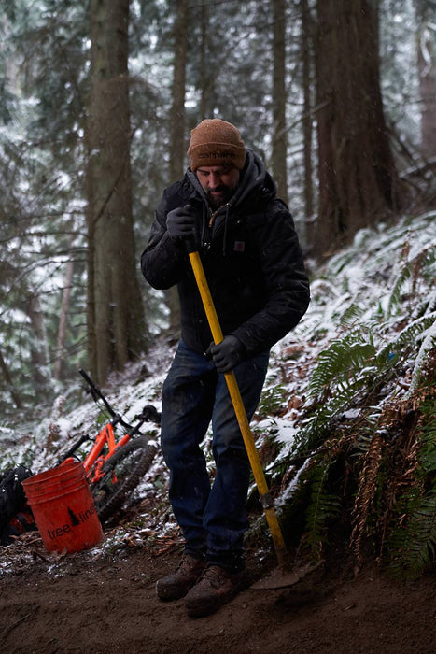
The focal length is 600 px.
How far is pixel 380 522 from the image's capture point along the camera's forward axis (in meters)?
3.20

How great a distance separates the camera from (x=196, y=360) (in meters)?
3.60

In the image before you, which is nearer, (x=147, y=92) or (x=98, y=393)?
(x=98, y=393)

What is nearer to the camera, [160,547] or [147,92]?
[160,547]

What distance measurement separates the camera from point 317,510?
3.45 m

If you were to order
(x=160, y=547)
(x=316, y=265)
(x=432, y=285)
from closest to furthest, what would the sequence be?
(x=160, y=547), (x=432, y=285), (x=316, y=265)

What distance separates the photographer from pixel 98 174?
1016 cm

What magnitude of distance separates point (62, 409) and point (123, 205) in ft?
12.6

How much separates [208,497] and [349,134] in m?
7.51

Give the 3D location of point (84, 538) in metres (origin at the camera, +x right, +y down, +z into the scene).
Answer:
(-1.06, 1.67, 4.77)

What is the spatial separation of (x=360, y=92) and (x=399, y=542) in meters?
8.23

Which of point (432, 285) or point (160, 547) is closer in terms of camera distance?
point (160, 547)

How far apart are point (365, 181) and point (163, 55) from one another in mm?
12906

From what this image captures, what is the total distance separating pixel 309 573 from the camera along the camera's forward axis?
3.23m

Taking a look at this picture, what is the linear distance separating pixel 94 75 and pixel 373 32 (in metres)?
5.06

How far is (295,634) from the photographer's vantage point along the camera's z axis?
2807 mm

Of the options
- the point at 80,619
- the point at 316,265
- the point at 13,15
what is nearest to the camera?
the point at 80,619

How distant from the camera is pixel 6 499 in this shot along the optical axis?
214 inches

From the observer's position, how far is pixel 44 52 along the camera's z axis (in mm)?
10523

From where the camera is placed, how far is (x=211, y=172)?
3283 mm

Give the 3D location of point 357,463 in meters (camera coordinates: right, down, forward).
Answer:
(0.84, 0.82, 3.63)

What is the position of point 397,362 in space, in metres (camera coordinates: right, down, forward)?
(1.21, 0.24, 4.09)

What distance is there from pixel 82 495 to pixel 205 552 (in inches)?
62.6
